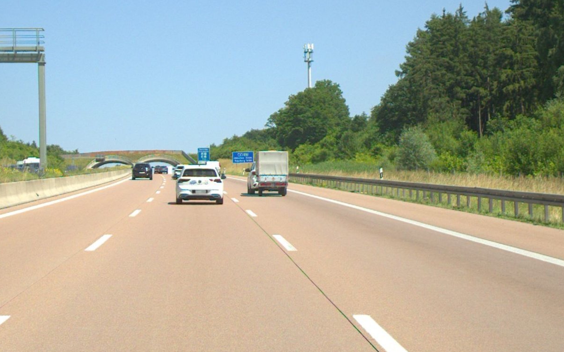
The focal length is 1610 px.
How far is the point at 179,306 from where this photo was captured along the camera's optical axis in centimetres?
1688

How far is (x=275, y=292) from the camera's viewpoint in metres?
18.8

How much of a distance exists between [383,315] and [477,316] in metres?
0.92

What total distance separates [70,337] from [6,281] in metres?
6.51

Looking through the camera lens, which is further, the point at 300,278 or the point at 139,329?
the point at 300,278

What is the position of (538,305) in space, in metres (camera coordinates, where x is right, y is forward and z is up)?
(2.74, 17.32, -1.38)

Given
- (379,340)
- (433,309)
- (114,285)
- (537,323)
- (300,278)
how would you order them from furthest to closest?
(300,278)
(114,285)
(433,309)
(537,323)
(379,340)

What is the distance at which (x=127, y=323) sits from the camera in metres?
15.1

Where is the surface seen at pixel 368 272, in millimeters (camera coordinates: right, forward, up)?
(1188, 22083, -1319)

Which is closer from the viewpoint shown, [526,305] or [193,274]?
[526,305]

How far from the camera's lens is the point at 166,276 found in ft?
69.7

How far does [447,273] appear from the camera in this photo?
22022 mm

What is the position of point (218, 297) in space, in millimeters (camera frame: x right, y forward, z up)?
(-708, 17954, -1347)

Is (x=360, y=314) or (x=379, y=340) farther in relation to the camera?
(x=360, y=314)

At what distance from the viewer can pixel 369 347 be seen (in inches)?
522

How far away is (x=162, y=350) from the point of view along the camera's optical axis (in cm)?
1302

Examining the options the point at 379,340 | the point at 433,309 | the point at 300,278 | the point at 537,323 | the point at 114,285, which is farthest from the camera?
the point at 300,278

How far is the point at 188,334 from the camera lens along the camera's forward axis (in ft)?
46.3

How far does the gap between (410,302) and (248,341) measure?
13.7 ft

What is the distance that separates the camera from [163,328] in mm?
14643

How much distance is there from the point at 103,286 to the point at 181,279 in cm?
145

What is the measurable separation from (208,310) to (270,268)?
6.33 metres

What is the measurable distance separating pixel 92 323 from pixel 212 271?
286 inches
